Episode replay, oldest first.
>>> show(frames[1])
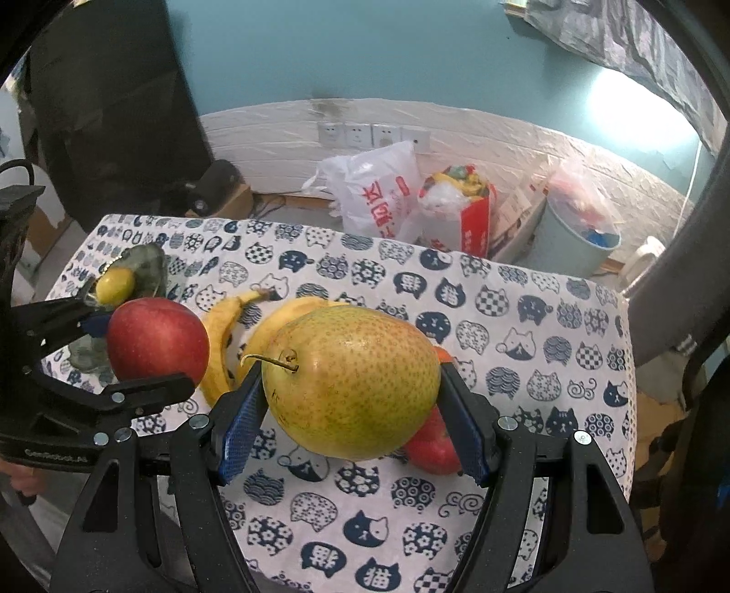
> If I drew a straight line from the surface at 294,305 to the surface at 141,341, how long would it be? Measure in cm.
Straight line: 18.7 cm.
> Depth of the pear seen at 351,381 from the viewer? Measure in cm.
7.7 cm from the camera.
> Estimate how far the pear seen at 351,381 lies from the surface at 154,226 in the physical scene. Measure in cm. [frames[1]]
I'd say 57.3 cm.
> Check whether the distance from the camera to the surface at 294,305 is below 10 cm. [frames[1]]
No
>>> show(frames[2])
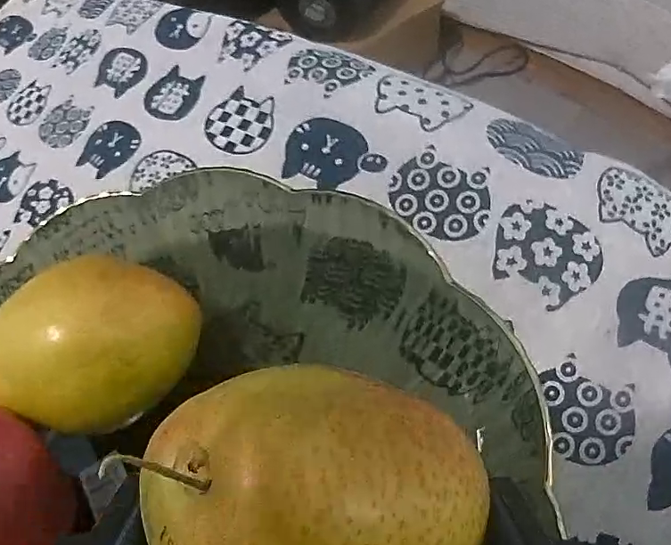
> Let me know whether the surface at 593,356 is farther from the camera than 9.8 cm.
Yes
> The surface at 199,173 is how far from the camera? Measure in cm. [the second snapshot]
Somewhere near 19.2 cm.
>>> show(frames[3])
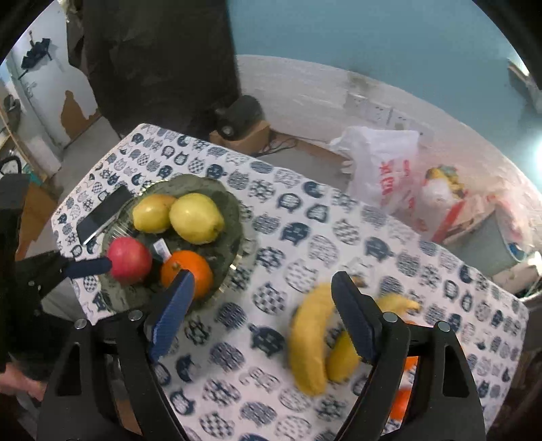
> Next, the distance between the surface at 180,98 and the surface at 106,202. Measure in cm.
Just about 49.5 cm.
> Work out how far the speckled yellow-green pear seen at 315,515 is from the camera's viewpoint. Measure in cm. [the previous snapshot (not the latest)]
It's about 7.5 cm away.
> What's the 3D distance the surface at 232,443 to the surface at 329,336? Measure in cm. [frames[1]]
4.3 cm or so.
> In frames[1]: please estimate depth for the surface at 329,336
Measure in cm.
The camera is 8.2 cm from the surface at 329,336.
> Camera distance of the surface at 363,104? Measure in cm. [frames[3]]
59.6 cm, roughly.
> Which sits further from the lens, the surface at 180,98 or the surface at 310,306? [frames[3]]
The surface at 180,98, I'd say.
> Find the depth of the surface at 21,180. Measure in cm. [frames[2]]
I'd say 28.2 cm.
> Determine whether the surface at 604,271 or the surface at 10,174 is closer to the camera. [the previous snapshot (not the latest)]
The surface at 604,271 is nearer the lens.
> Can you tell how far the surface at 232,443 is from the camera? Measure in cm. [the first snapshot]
It's roughly 6.6 cm from the lens.
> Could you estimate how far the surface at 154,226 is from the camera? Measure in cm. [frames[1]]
45.3 cm.
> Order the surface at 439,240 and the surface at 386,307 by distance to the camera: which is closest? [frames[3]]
The surface at 386,307 is closer to the camera.
